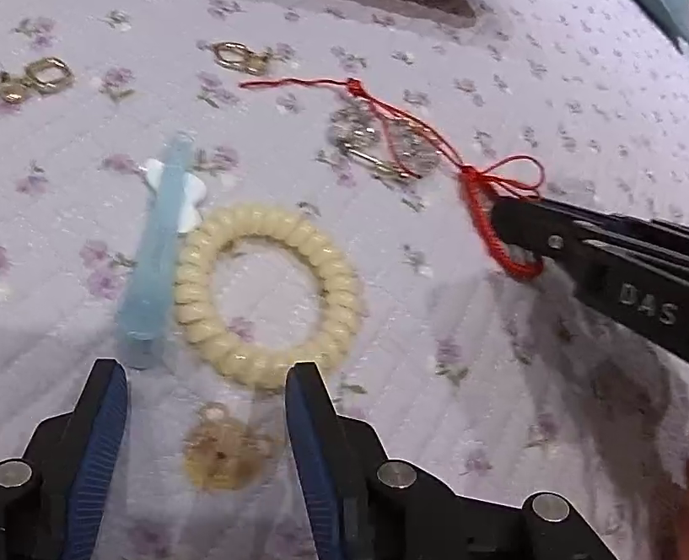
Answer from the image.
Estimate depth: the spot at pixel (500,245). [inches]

Approximately 8.4 in

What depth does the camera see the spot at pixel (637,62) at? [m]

Approximately 0.501 m

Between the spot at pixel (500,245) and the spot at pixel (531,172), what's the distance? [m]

Approximately 0.061 m

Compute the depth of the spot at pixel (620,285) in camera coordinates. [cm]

Approximately 13.4 cm

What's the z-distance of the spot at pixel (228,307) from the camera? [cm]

Approximately 14.3 cm

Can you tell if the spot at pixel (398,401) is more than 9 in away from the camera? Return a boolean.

False

